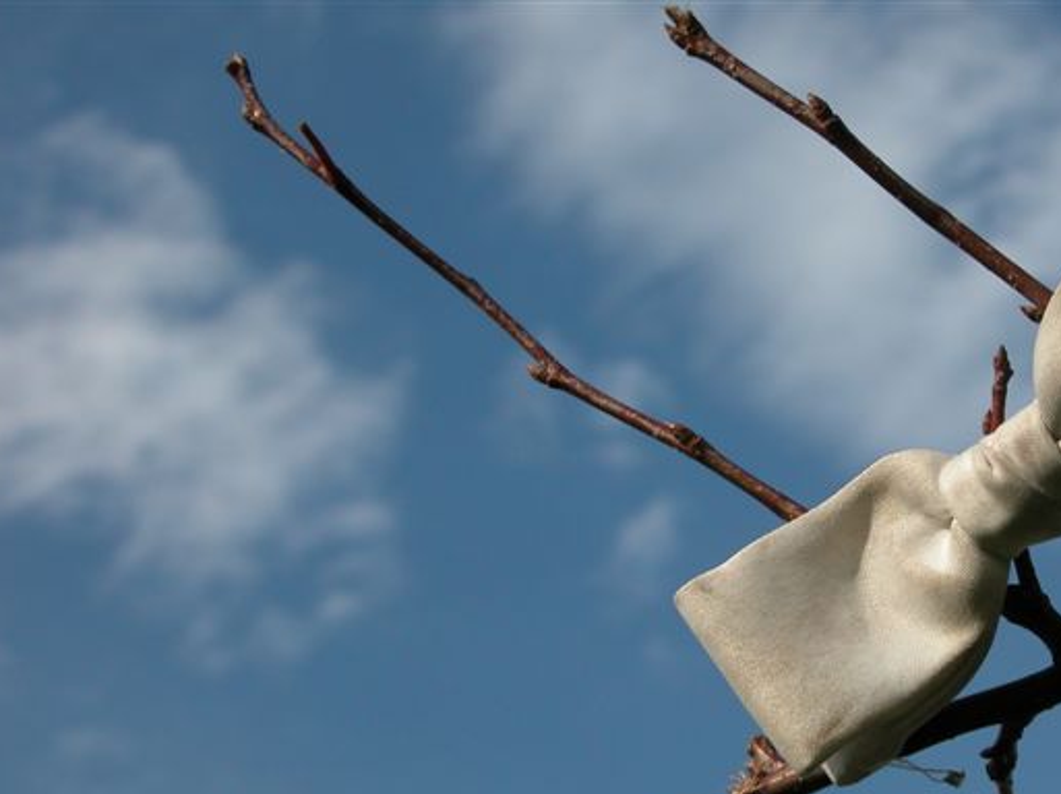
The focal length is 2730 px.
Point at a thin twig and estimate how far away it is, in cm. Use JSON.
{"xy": [501, 315], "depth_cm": 46.0}
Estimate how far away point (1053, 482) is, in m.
0.377
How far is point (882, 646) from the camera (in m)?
0.391
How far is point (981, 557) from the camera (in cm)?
38.7
